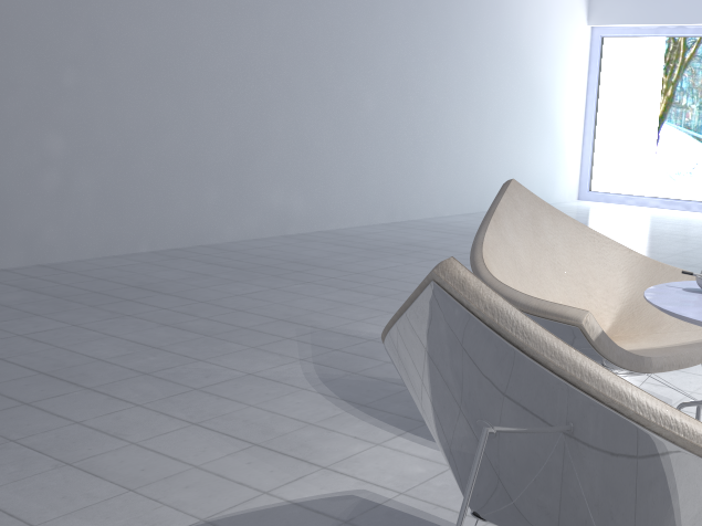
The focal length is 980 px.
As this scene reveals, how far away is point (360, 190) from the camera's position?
314 inches

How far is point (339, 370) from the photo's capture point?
3.67 m

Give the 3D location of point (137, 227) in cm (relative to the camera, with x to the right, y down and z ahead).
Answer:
(-134, -22, 608)

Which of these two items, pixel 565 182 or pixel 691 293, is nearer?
pixel 691 293

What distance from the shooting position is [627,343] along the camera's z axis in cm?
318

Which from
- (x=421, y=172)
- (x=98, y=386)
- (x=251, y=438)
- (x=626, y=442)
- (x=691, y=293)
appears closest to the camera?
(x=626, y=442)

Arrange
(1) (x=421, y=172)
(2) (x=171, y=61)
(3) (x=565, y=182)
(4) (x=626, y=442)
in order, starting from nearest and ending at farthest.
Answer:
(4) (x=626, y=442), (2) (x=171, y=61), (1) (x=421, y=172), (3) (x=565, y=182)

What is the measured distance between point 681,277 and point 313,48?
445cm

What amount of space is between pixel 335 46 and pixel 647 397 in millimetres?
6310

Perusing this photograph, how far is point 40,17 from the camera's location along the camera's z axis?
5278 millimetres

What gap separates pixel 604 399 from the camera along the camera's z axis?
1.44 meters

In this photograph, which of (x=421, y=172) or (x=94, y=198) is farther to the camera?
(x=421, y=172)

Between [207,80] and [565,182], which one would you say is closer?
[207,80]

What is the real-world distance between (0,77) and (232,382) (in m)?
2.65

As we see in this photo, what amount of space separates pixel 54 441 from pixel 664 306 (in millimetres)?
1686

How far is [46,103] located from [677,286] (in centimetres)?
384

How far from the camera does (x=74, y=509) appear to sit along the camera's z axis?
2.33m

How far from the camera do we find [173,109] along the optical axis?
618cm

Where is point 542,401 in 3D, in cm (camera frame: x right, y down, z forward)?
(29, 21, 151)

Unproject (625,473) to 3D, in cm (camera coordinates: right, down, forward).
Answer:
(41, 32, 151)

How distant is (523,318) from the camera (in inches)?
58.5

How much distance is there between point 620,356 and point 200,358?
1.64m

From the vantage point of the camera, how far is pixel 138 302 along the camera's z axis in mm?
4664
